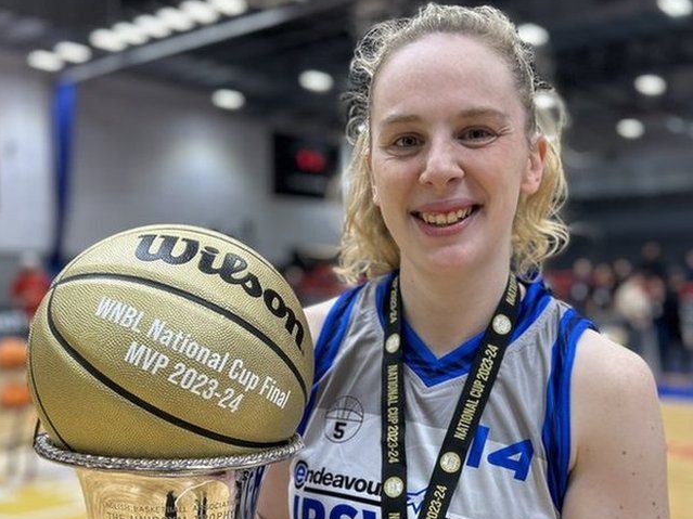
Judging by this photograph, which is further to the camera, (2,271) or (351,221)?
(2,271)

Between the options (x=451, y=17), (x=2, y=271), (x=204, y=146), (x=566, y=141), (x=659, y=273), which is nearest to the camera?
(x=451, y=17)

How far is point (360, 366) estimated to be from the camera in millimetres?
1074

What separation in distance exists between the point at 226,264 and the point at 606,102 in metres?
16.2

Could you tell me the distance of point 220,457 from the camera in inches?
31.5

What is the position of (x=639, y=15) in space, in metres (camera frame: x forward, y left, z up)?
(10.85, -4.12, 3.44)

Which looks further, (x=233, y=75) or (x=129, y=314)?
(x=233, y=75)

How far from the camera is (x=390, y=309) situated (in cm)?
109

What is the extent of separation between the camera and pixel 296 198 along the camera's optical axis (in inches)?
690

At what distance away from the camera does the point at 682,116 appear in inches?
623

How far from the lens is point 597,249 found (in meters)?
18.4

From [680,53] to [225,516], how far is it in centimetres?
1356

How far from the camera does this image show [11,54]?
43.0 feet

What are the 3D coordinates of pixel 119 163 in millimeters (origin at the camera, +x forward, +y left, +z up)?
(14744, 4184, 1782)

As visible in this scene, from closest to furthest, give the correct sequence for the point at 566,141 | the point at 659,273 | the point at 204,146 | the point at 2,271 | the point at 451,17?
the point at 451,17
the point at 659,273
the point at 2,271
the point at 204,146
the point at 566,141

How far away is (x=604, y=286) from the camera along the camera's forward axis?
453 inches

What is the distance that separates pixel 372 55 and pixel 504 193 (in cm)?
35

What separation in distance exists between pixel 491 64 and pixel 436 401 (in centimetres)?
42

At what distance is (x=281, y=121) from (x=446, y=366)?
16852 mm

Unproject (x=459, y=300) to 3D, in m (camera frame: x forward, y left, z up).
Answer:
(1.01, -0.15, -0.05)

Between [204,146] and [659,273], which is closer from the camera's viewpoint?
[659,273]

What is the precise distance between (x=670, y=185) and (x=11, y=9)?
14098mm

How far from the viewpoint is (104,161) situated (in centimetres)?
1454
